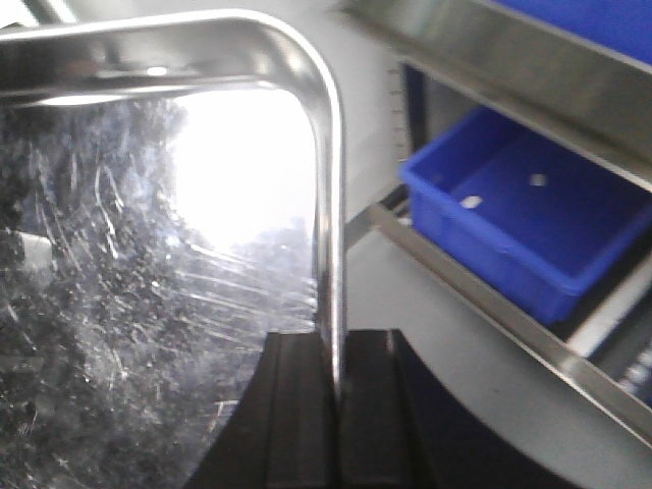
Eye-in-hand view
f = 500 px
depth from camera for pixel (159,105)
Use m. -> 0.160 m or so.
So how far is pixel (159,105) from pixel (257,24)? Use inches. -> Looks like 1.6 in.
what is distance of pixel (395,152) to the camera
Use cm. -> It's 108.8 cm away.
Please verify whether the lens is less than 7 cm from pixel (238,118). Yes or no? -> no
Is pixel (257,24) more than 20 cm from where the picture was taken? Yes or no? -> no
